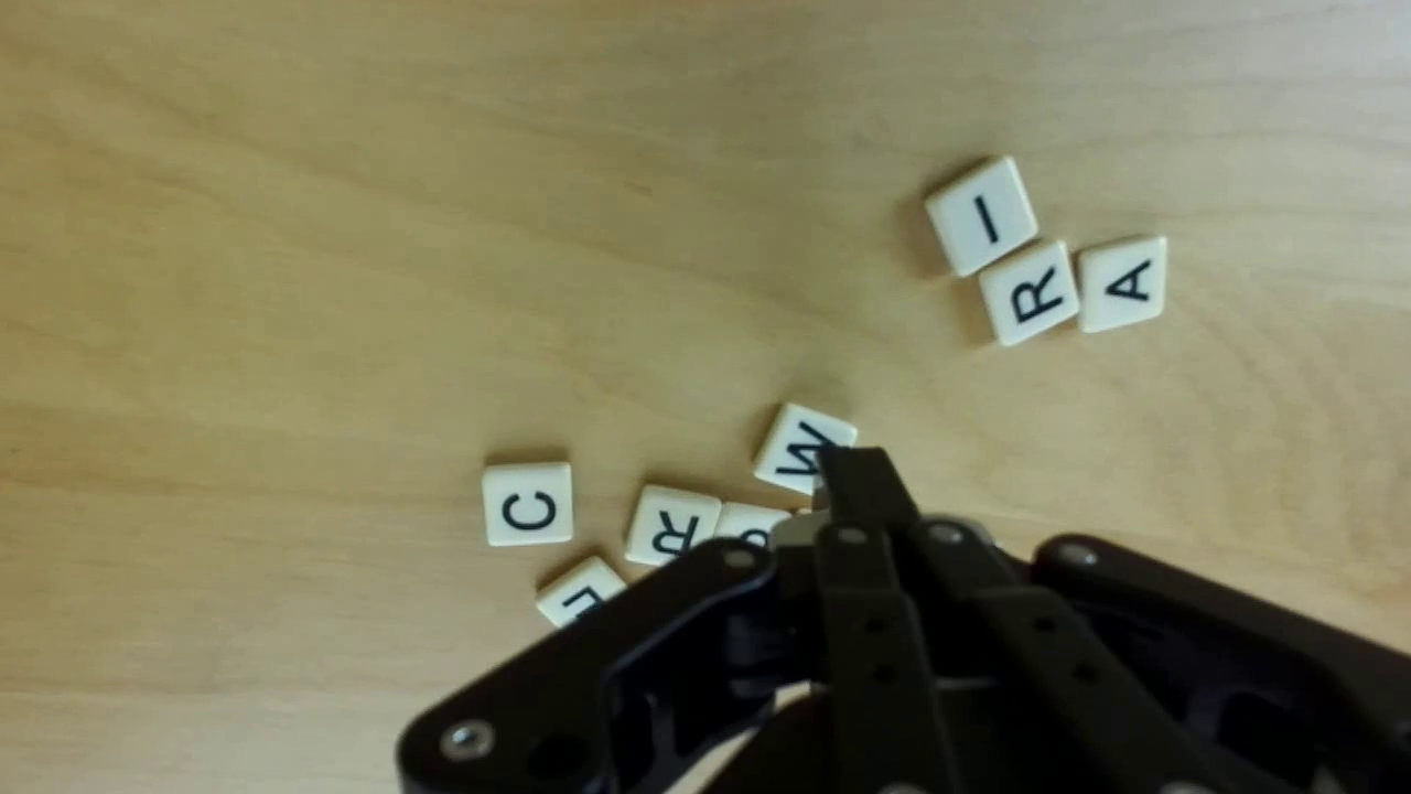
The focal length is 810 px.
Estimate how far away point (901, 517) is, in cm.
13.7
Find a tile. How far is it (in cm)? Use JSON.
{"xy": [977, 207], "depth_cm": 16.7}
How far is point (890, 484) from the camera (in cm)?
14.9
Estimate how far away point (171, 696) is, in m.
0.19
